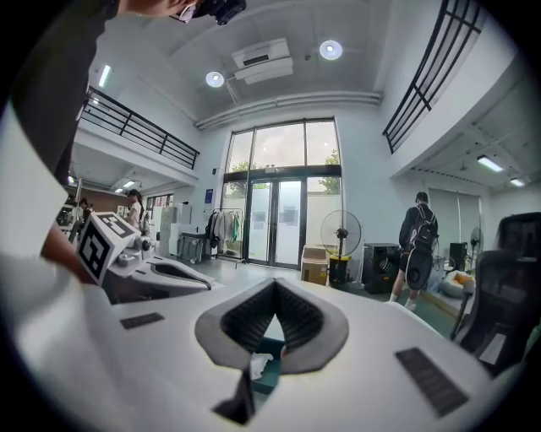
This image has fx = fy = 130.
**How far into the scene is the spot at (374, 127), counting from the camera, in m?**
2.683 meters

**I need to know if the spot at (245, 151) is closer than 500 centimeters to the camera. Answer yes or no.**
yes

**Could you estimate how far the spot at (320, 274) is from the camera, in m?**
2.225 meters

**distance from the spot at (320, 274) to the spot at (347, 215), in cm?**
120.4 centimeters

